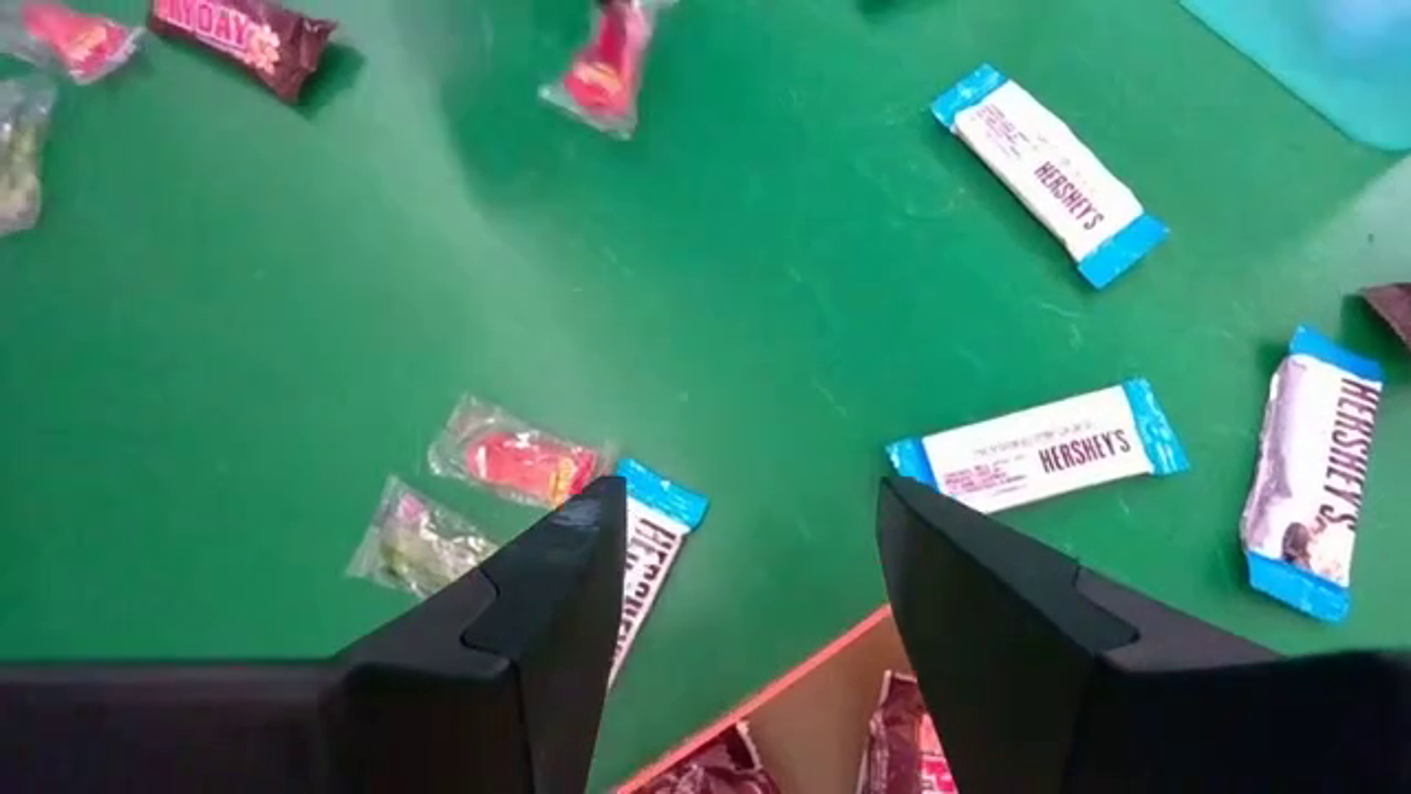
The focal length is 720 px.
Query: To shrink the gap between the wrinkled red-brown Payday bar at pixel (296,40) and the packet at pixel (1326,389), which way in the picture should the wrinkled red-brown Payday bar at pixel (296,40) be slid, right or left?
Result: Right
Query: Ranking the objects by how close they appear to the image's bottom edge, closest first, does the packet at pixel (1326,389) rank above the wrinkled red-brown Payday bar at pixel (296,40)?
Result: Yes
Query: If the packet at pixel (1326,389) were exchanged with the wrinkled red-brown Payday bar at pixel (296,40), would the packet at pixel (1326,389) have to travel leftward in the camera's view?
Result: Yes
